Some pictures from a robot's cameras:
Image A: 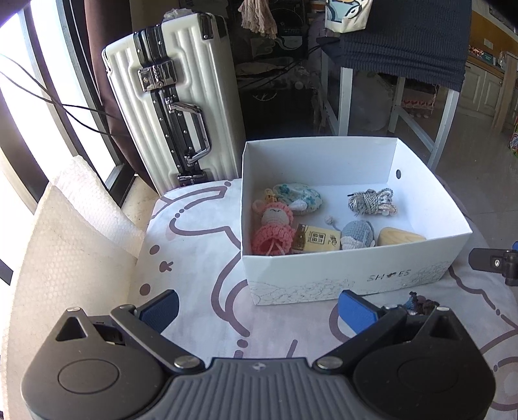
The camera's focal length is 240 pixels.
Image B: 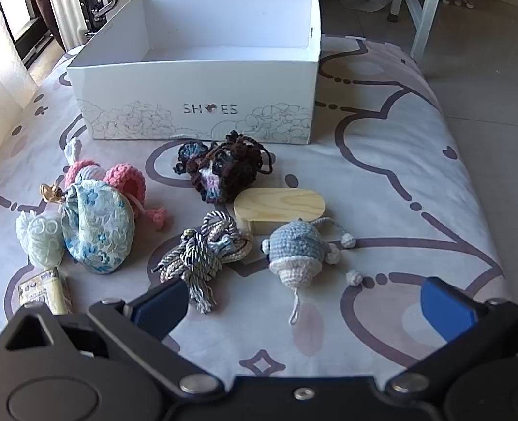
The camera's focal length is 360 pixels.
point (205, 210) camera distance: 38.2 cm
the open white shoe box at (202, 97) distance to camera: 39.5 cm
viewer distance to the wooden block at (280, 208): 34.3 cm
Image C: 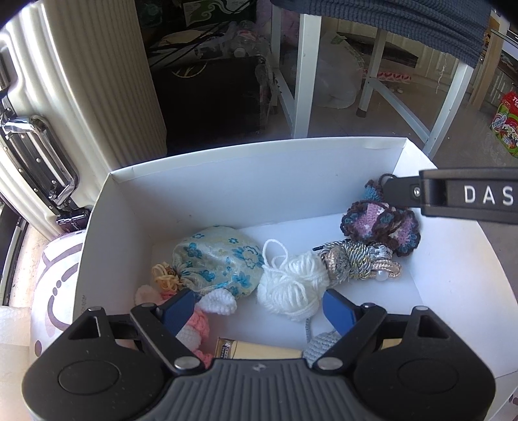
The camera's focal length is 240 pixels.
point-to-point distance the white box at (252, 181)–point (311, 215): 9.3 cm
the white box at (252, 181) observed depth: 22.5 cm
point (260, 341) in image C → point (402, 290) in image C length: 16.7 cm
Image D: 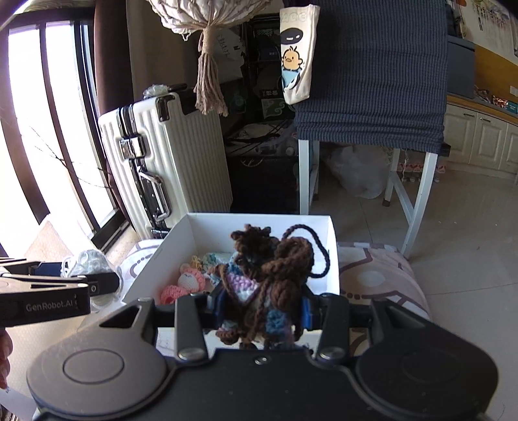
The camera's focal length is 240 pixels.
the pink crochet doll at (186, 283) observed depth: 40.3 cm
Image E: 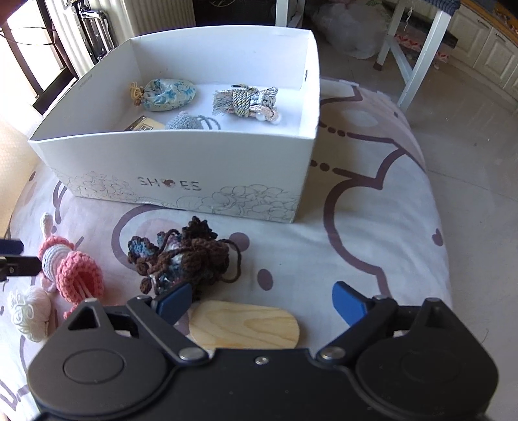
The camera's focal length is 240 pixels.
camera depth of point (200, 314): 19.5 cm
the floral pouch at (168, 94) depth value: 30.3 cm
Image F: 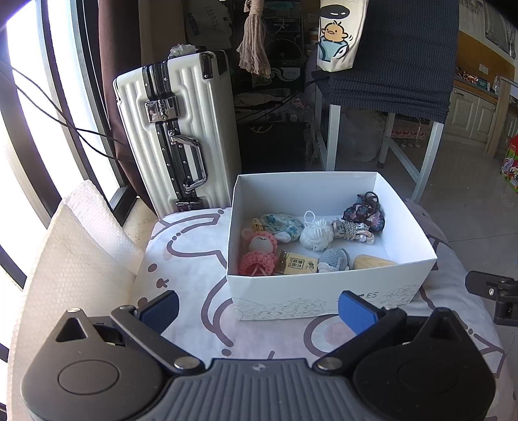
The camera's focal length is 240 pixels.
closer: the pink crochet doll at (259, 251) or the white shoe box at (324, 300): The white shoe box
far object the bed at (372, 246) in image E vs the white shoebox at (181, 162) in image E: The bed
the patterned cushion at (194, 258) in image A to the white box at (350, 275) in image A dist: 25.6 cm
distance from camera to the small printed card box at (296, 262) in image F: 42.4 cm
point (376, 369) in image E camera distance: 4.5 cm
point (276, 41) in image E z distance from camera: 28.1 cm
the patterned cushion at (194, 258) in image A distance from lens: 40.7 cm
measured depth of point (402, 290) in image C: 23.4 cm
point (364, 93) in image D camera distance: 42.3 cm
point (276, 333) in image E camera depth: 18.9 cm
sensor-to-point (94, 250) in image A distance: 33.0 cm
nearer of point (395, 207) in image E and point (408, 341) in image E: Point (408, 341) in image E
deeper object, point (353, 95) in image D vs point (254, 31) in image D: Point (254, 31) in image D
